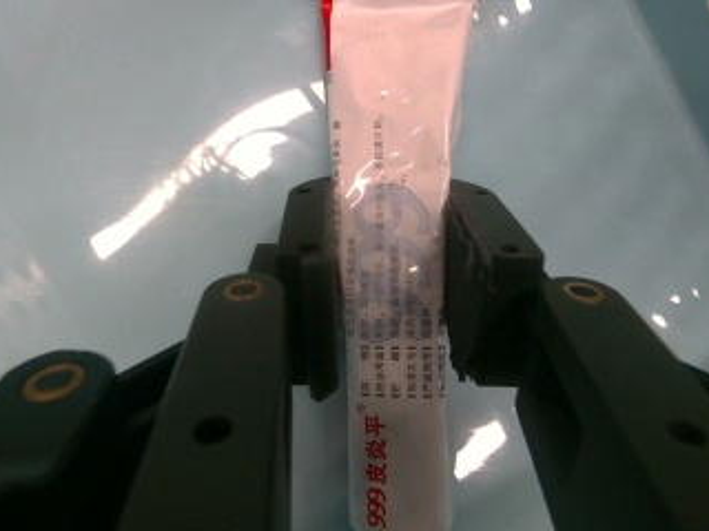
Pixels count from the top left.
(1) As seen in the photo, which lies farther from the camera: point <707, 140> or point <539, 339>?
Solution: Point <707, 140> is more distant.
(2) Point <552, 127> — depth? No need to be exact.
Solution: Depth: 11 cm.
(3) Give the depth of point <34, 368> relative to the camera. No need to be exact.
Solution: Depth: 6 cm.
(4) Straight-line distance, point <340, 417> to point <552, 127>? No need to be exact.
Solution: roughly 8 cm
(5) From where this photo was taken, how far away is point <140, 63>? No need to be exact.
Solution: I'd say 11 cm.
